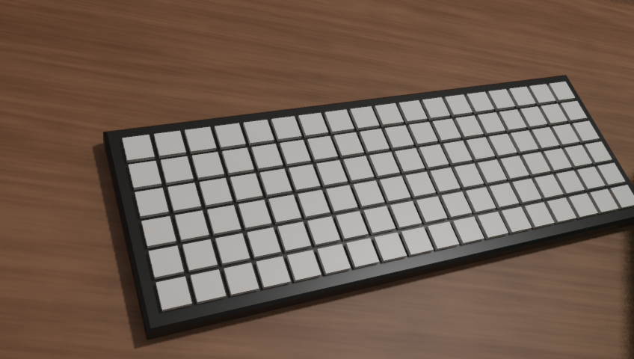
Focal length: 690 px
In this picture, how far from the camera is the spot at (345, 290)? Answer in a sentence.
It's about 40.7 cm away.
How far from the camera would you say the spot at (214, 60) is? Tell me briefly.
Roughly 48.2 cm.
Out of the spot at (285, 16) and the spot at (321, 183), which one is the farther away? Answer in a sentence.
The more distant is the spot at (285, 16).
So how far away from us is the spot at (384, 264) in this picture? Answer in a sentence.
It's about 41.4 cm away.
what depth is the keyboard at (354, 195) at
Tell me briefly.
43.5 cm from the camera.
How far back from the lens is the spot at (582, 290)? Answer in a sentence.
I'd estimate 45.8 cm.
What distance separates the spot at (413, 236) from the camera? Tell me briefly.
Maybe 42.6 cm.
